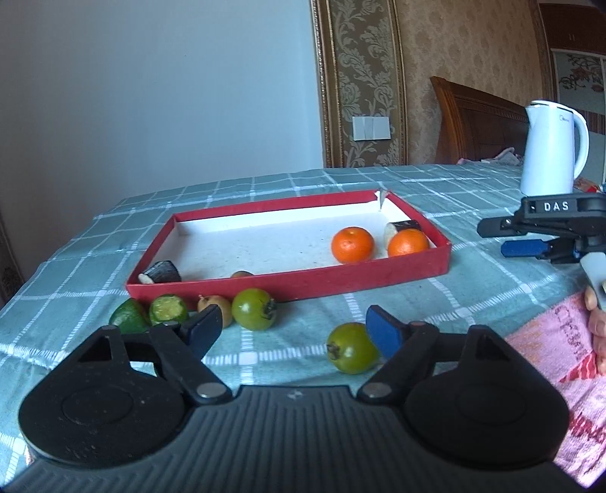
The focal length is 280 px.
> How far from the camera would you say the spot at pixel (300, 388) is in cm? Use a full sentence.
Seen from the camera, the spot at pixel (300, 388) lies at a depth of 6.1cm.
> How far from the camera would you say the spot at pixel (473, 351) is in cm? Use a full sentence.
Seen from the camera, the spot at pixel (473, 351) lies at a depth of 7.1cm.
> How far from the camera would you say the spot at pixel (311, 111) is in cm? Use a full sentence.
Seen from the camera, the spot at pixel (311, 111) lies at a depth of 90.9cm.
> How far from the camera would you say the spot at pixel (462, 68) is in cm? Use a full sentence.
Seen from the camera, the spot at pixel (462, 68) lies at a depth of 112.4cm.
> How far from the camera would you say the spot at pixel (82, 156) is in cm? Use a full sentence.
Seen from the camera, the spot at pixel (82, 156) lies at a depth of 69.3cm.
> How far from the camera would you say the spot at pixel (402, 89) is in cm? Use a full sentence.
Seen from the camera, the spot at pixel (402, 89) lies at a depth of 96.7cm.
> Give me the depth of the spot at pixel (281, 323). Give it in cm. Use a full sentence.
From the viewpoint of this photo, the spot at pixel (281, 323) is 22.2cm away.
